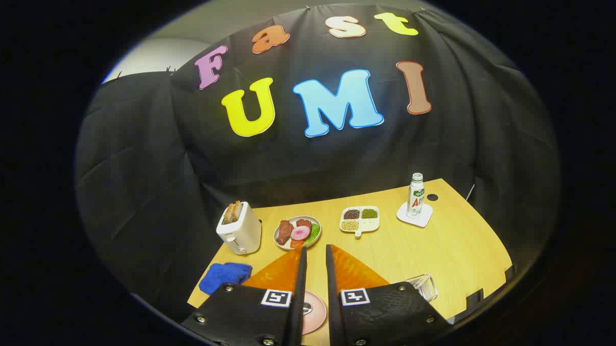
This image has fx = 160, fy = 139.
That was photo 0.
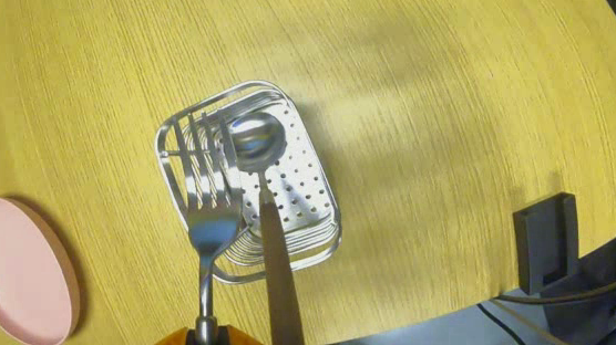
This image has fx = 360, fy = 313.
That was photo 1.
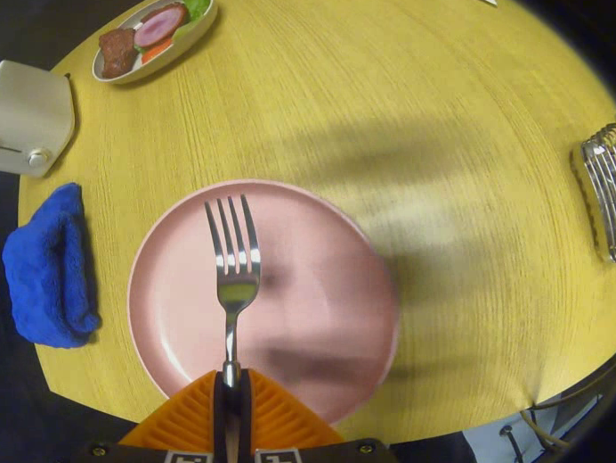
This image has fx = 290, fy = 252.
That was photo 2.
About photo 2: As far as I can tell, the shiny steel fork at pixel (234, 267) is 0.15 metres from the camera.
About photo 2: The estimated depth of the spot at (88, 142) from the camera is 0.27 metres.
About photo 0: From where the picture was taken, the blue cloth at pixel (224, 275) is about 0.38 metres away.
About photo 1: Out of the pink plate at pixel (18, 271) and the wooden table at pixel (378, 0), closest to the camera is the wooden table.
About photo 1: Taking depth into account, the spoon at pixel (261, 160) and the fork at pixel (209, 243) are 0.10 metres apart.
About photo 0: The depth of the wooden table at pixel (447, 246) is 0.33 metres.
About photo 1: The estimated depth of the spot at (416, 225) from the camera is 0.26 metres.
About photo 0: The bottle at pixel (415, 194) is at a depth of 0.48 metres.
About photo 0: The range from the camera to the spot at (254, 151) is 0.76 metres.
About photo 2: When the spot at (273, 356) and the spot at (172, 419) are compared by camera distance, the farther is the spot at (273, 356).
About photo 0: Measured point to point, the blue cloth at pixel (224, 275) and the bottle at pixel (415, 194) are 0.73 metres apart.
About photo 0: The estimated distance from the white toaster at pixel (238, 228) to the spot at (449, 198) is 0.89 metres.
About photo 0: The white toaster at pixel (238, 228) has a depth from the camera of 0.50 metres.
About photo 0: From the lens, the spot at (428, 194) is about 0.62 metres away.
